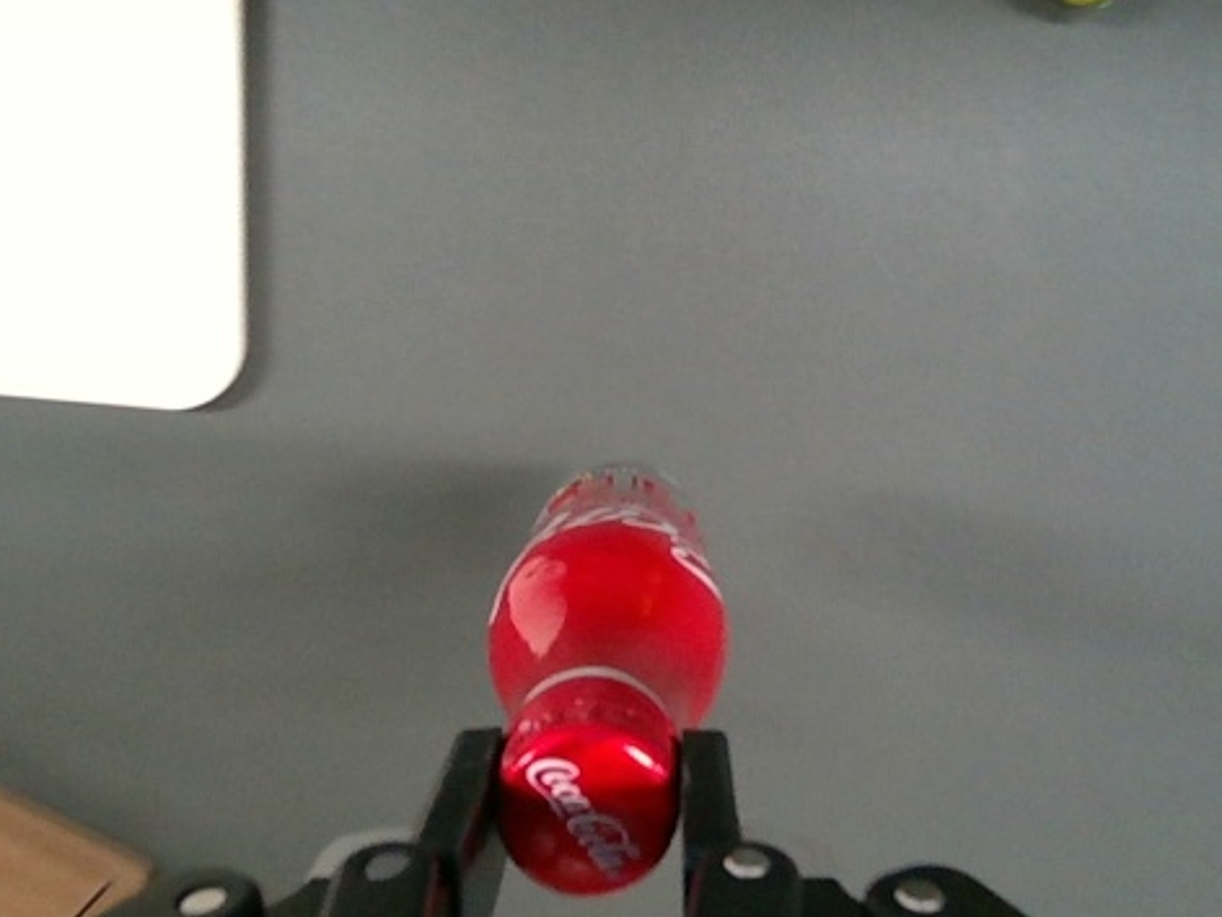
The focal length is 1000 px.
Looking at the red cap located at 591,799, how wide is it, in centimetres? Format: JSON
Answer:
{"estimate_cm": 2.4}
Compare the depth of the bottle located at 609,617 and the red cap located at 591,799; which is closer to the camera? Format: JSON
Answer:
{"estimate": "red cap"}
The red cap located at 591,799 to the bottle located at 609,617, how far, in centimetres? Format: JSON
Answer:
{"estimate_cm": 4.5}
